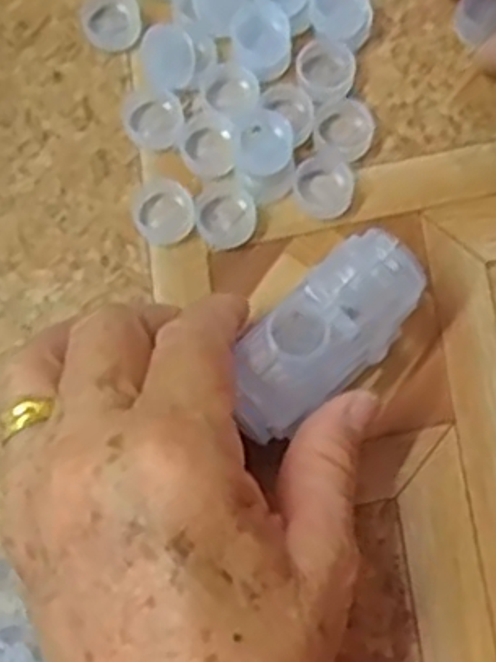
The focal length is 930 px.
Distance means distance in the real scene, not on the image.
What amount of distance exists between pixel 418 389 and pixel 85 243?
0.12 m

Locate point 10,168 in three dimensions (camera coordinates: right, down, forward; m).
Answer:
(-0.080, -0.054, 0.331)

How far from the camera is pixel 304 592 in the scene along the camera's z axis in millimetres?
221

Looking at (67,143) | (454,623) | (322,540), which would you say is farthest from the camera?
(67,143)

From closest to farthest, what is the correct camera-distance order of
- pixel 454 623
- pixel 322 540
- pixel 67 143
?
pixel 322 540, pixel 454 623, pixel 67 143

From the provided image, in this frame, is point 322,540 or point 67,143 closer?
point 322,540

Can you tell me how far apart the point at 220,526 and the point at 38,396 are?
6.7 centimetres

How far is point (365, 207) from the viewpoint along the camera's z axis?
32.3 cm

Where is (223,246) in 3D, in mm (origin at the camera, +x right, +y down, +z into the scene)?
(-8, -28, 319)

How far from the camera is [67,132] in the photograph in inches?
13.21

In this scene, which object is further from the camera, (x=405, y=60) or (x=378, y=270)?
(x=405, y=60)

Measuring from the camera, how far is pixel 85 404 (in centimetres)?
23.4

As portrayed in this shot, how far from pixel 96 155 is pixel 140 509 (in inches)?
6.33

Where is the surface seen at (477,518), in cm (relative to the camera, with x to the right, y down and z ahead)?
(7.2, 5.9, 28.6)

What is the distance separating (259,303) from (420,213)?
64mm

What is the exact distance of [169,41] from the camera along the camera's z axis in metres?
0.34

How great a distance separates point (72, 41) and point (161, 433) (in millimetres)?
187

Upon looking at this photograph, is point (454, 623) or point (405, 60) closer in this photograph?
point (454, 623)

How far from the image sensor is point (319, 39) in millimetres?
341

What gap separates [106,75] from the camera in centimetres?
34.2

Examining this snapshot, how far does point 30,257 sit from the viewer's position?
319mm

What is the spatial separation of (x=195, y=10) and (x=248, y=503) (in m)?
0.19

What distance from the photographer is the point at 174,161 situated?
0.33 metres
